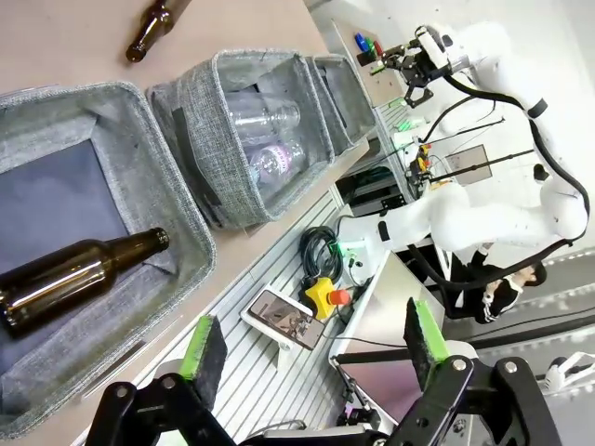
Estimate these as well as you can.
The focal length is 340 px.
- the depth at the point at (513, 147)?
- About 115in.
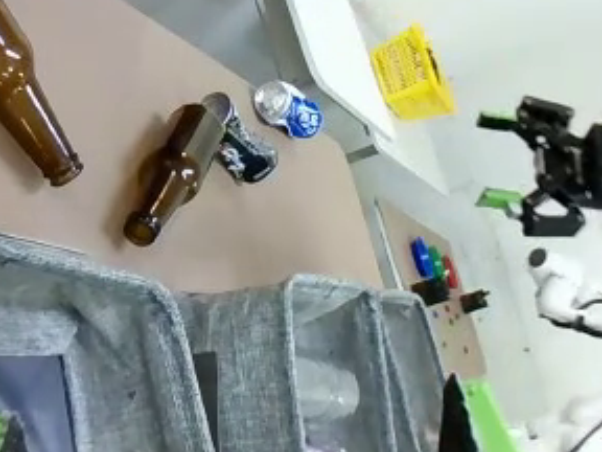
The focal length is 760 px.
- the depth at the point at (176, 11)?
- About 95in.
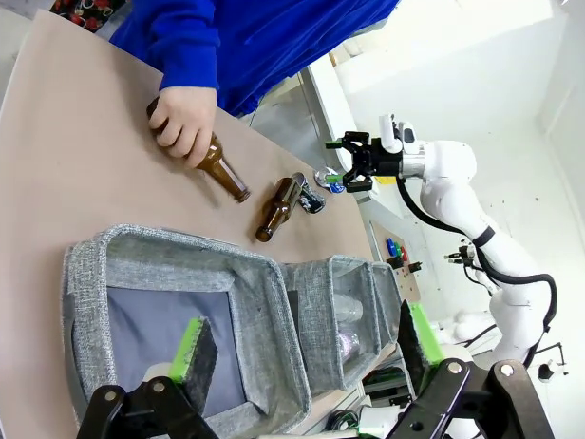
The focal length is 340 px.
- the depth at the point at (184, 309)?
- About 15in.
